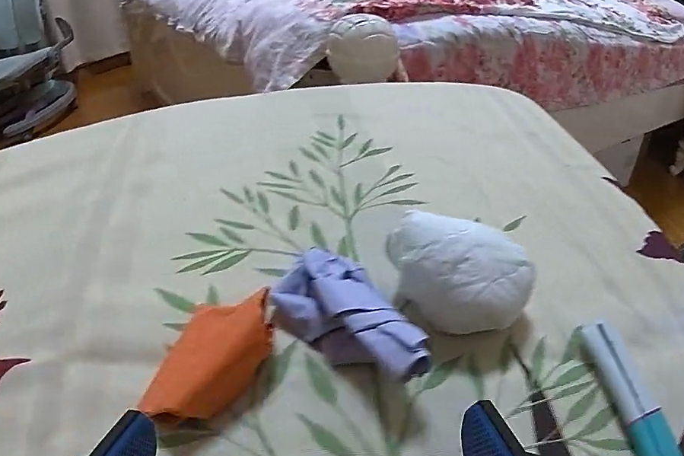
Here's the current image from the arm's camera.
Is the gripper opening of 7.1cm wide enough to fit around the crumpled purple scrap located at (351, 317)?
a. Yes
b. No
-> a.
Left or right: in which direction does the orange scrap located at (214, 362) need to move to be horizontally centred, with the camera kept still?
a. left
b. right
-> b.
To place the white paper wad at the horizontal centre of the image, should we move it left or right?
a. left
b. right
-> a.
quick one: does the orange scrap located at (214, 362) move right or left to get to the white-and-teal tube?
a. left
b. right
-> b.
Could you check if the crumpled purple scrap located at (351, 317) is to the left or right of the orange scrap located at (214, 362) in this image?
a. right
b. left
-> a.
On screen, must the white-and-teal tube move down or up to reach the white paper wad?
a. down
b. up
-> b.
